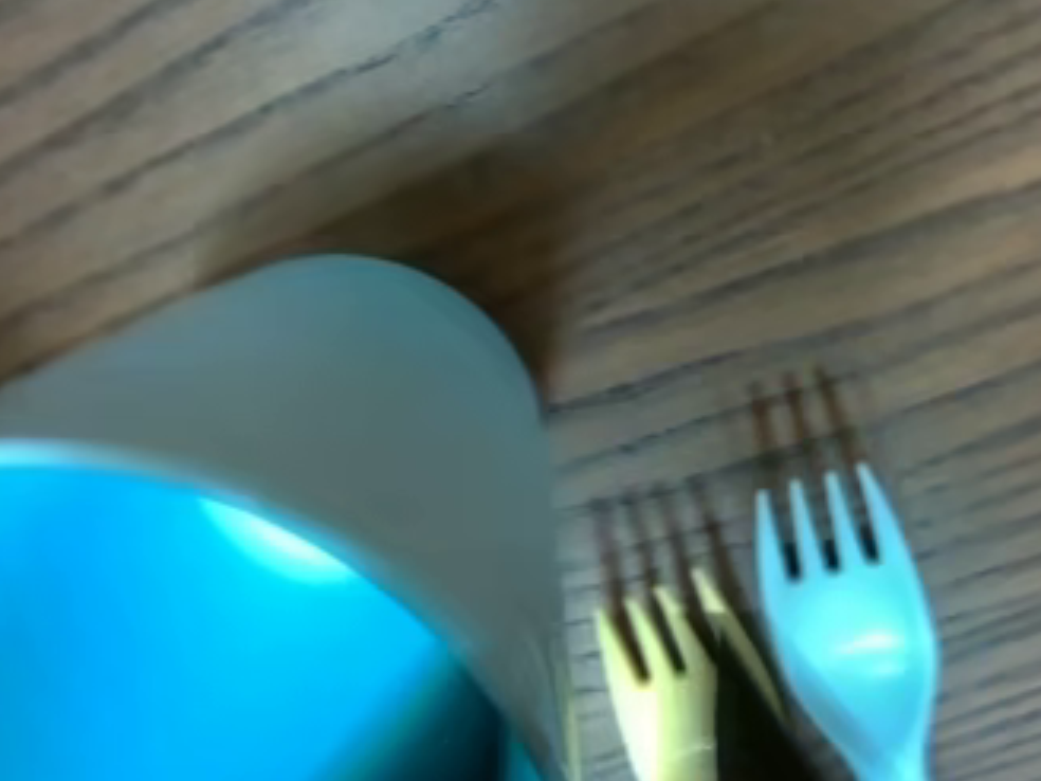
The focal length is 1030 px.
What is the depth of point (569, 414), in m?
0.156
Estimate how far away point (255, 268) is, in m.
0.150
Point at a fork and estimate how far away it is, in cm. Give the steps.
Pixel: (848, 614)
Edges: (794, 698), (937, 655)
Span in the image = √((937 − 794)² + (698 − 655)²) = 149 px
Real span ≈ 2.3 cm
Depth = focal length × real span ÷ span in the image = 1030 × 2.3 ÷ 149 = 15.9 cm
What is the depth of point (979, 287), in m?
0.148
